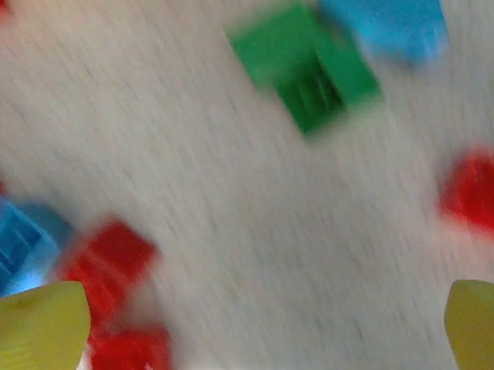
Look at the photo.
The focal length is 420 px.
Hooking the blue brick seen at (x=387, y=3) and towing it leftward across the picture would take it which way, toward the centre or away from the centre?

toward the centre

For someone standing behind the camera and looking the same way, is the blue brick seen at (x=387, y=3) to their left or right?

right

